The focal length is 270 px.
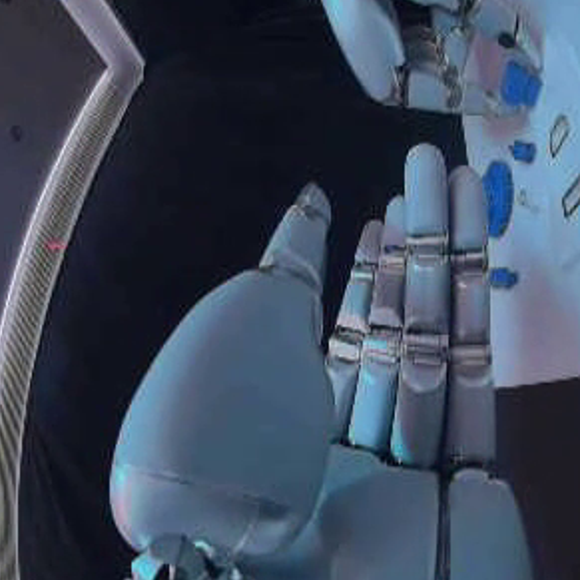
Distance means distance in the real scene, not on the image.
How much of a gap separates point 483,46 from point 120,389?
1.069 meters

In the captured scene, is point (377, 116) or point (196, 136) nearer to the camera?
point (377, 116)

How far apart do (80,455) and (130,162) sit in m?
1.048

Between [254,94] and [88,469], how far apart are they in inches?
50.75

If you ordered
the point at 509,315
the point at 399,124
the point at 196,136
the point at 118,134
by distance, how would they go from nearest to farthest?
the point at 509,315, the point at 399,124, the point at 196,136, the point at 118,134

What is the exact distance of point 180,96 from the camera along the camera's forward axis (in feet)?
3.707

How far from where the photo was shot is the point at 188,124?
40.46 inches

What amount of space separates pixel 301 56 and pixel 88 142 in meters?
1.252

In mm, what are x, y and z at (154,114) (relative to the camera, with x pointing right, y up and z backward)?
(-699, 718, -1172)

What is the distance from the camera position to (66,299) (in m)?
1.000

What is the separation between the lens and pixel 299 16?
1.036 metres

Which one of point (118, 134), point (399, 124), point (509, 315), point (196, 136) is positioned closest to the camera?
point (509, 315)

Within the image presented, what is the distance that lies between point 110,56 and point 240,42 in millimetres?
933

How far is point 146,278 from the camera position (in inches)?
33.64

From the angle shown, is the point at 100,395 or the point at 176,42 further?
the point at 176,42

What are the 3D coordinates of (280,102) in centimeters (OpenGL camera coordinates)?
(-3.8, 54.3, -88.7)

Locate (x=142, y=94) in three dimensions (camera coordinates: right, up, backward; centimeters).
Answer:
(-88.8, 93.2, -131.3)

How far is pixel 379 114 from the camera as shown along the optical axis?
75.1 cm

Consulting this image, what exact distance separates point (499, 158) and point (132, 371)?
3.169 feet

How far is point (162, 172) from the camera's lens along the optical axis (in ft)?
3.250

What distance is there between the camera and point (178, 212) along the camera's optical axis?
88.9cm

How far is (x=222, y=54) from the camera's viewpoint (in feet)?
3.694

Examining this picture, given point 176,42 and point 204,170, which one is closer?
point 204,170
